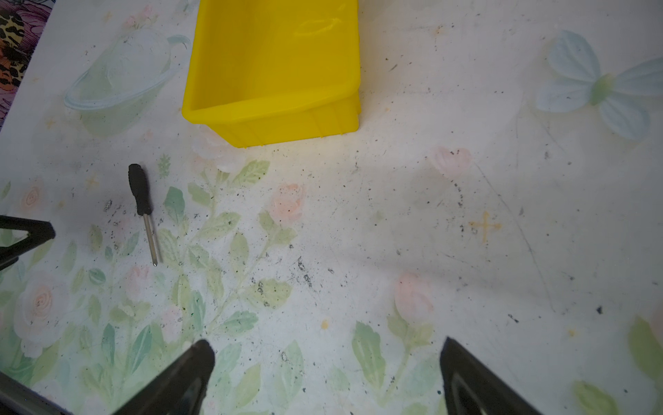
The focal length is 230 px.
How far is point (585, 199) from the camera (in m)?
0.19
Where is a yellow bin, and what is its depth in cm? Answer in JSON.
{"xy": [272, 82], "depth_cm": 30.1}
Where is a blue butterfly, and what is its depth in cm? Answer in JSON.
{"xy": [583, 87], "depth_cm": 20.9}
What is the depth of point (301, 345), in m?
0.23
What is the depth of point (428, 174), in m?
0.23
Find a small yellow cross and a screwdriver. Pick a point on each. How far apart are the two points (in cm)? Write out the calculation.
Small yellow cross: pixel (484, 225), depth ≈ 20.8 cm
Screwdriver: pixel (136, 175), depth ≈ 31.8 cm
Difference across the image ≈ 40.6 cm
Depth difference = 31.8 - 20.8 = 11.0 cm
Straight-line distance = sqrt(difference across the image^2 + depth difference^2) = sqrt(40.6^2 + 11.0^2) = 42.1 cm
